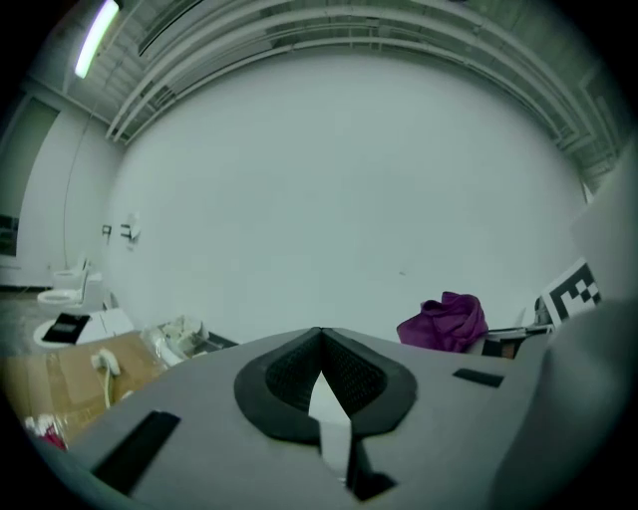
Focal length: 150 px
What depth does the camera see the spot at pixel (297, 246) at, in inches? The spot at pixel (297, 246) sits about 19.8 in away.
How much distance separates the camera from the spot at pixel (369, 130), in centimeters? That's 49.9 cm.
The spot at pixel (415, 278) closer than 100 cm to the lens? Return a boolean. True
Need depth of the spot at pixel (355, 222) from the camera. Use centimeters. Maybe 48.1 cm.
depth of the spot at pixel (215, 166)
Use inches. Estimated at 23.5 in.
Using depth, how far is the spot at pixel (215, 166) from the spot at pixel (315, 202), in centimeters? My estimate is 56.5 cm.
